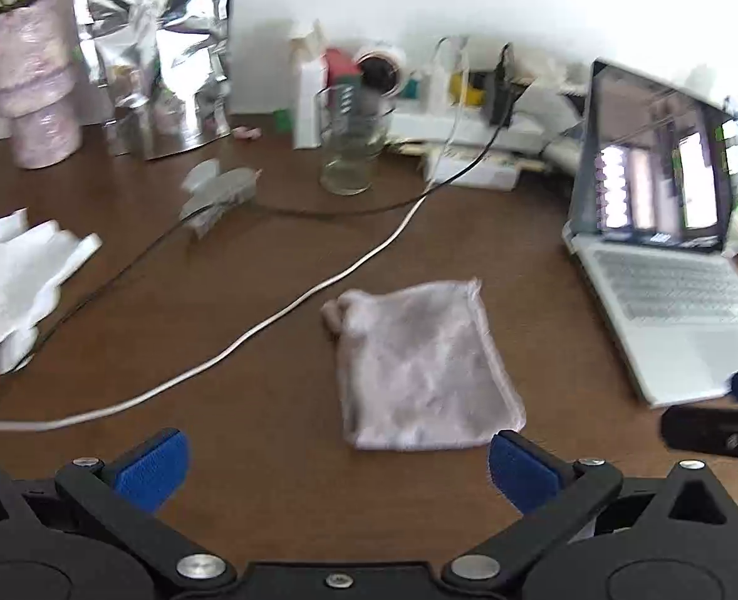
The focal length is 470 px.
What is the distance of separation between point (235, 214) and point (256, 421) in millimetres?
247

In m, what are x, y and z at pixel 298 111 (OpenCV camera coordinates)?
(-0.085, -0.237, 0.551)

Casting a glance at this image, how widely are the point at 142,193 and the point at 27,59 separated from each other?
24.0cm

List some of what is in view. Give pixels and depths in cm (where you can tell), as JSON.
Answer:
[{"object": "brown desk", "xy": [213, 257], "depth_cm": 45.5}, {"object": "white cable", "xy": [228, 350]}, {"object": "glass", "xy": [348, 142]}, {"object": "small pale pink towel", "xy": [420, 364], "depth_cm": 39.3}]

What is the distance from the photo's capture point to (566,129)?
1.925 ft

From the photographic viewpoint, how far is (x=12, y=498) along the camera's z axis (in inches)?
2.48

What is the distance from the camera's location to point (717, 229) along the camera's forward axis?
0.558 m

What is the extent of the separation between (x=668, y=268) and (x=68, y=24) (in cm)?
82.9

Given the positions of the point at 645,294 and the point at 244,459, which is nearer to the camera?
the point at 244,459

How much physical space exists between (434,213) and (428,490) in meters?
0.322

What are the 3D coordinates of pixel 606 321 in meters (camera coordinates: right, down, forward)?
(0.255, 0.021, 0.460)

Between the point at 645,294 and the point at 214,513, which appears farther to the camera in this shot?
the point at 645,294

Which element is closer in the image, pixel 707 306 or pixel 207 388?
pixel 207 388

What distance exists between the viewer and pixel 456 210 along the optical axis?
0.547 m

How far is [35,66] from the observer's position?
411 mm

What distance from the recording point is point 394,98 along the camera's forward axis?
586 millimetres

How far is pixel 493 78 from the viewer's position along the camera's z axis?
0.540 metres

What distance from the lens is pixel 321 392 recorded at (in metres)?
0.374
